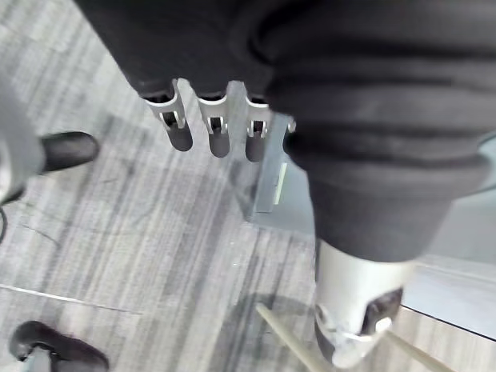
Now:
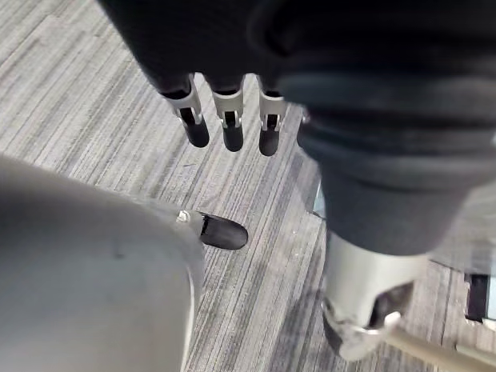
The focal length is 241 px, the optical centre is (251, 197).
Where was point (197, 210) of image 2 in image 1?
[125, 231]
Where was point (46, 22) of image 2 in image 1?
out of view
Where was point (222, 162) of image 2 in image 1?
[152, 174]
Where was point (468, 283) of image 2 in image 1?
hidden
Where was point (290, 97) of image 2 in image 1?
on the gripper
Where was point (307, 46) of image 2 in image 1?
on the gripper
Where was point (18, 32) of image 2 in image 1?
out of view
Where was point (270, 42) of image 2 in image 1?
on the gripper
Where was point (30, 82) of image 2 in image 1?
out of view
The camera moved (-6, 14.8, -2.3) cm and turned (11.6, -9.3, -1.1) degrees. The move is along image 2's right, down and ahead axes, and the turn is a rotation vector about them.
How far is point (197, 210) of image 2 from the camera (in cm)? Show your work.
Same point in image 1: (125, 231)
Lens distortion: small
Corrected for the turn = (125, 231) rotated by (-11.6, 9.3, 1.1) degrees = (166, 277)
Parallax in y = 277 − 210 = 67 px
Pixels from centre = 277 − 197 = 80 px
Depth = (focal length × move down − pixels from centre × move ahead) / parallax = (241 × 14.8 − 80 × (-2.3)) / 67 = (3566.8 − (-184)) / 67 = 3750.8 / 67 = 56.0 cm
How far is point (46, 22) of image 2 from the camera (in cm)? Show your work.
Same point in image 1: out of view, so can't triangulate
Depth by eye ≈ 58.0 cm
